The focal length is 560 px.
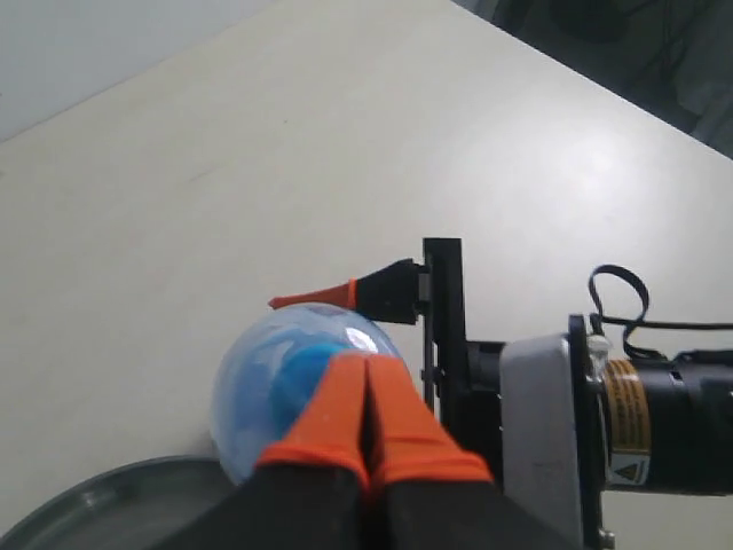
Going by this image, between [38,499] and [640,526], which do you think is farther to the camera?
[640,526]

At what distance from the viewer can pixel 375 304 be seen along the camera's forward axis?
0.268m

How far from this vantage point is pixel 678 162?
64.4 cm

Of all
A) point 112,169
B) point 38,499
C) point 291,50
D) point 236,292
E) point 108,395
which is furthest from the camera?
point 291,50

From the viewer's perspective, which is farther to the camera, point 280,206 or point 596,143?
point 596,143

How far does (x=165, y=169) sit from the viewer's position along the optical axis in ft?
1.654

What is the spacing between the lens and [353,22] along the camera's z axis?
2.251 ft

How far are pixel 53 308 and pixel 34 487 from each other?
0.124 metres

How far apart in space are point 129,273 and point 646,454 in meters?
0.366

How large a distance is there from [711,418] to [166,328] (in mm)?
342

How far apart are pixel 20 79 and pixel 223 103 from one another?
0.173m

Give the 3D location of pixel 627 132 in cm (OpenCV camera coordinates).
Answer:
(30.5, -13.6, 66.0)

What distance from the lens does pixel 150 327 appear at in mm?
416

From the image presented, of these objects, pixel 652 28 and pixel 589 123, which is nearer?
pixel 589 123

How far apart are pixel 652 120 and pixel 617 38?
1237mm

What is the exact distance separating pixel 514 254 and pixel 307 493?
0.474 meters

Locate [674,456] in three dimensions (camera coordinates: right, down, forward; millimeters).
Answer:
(131, 88, 241)

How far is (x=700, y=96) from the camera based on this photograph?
1592 mm

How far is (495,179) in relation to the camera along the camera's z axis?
573 mm

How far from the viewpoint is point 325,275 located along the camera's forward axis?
0.469 meters

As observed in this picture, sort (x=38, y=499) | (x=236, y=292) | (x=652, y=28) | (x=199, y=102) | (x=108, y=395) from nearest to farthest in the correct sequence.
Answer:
1. (x=38, y=499)
2. (x=108, y=395)
3. (x=236, y=292)
4. (x=199, y=102)
5. (x=652, y=28)

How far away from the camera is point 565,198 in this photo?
0.575 meters

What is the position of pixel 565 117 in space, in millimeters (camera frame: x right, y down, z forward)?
(232, -152, 654)
